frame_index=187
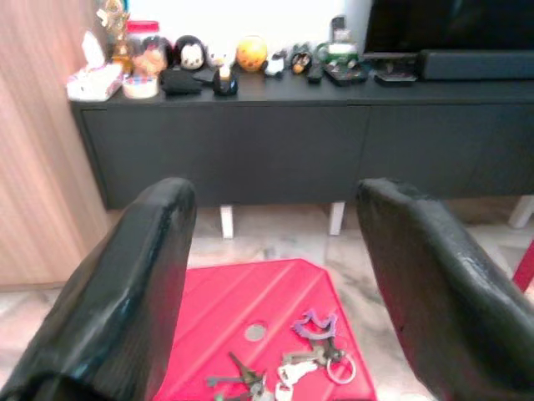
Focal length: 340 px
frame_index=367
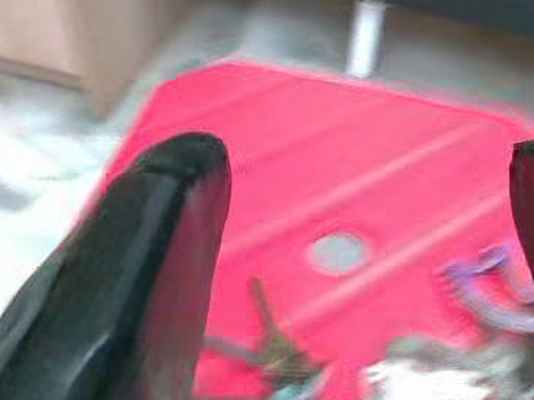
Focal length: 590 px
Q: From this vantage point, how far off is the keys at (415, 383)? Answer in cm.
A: 25.6
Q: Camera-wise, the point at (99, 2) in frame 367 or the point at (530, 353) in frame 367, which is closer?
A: point at (530, 353) in frame 367
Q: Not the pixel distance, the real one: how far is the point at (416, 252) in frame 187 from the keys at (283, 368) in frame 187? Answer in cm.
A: 38.6
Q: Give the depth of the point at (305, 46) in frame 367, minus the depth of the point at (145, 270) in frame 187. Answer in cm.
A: 105.6
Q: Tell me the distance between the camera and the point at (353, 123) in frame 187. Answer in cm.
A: 92.7
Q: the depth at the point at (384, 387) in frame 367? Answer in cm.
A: 25.6
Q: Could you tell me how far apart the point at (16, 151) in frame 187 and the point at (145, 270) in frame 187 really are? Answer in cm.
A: 85.4
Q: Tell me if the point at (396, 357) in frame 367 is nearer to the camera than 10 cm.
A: no
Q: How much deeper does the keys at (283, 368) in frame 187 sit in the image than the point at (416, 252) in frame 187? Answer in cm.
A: 33.6
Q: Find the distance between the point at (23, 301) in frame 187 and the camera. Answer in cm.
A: 101.4
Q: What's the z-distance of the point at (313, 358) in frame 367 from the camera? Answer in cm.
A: 26.7
